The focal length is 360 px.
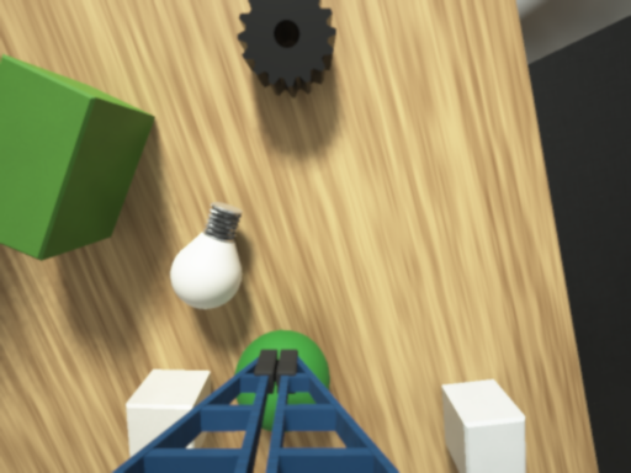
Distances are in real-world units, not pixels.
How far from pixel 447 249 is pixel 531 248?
4.0 centimetres

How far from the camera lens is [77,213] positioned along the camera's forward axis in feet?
0.443

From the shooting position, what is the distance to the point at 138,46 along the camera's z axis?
15.6 cm

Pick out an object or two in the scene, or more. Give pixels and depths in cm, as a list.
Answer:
- gear [285, 30]: 14.3 cm
- block [63, 159]: 11.9 cm
- bulb [210, 261]: 14.7 cm
- cube [164, 404]: 15.7 cm

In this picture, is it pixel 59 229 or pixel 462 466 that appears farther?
pixel 462 466

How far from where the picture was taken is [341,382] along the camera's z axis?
18.6 cm

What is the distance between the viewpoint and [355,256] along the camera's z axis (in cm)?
17.4

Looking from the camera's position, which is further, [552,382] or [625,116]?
[625,116]

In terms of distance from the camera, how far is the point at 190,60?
157mm

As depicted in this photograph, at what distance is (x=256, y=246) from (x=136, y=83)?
0.090 metres

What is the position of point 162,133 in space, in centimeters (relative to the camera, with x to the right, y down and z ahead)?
(-6.9, -4.6, 16.3)

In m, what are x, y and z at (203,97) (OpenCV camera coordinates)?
(-0.049, -0.061, 0.160)

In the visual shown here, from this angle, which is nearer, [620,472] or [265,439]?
[265,439]

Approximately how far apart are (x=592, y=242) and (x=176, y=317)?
1.067 metres

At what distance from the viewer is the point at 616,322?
95.7 centimetres

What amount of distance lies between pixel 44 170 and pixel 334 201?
4.35 inches

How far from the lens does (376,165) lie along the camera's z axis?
6.52 inches

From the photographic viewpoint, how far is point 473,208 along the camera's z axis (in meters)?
0.169
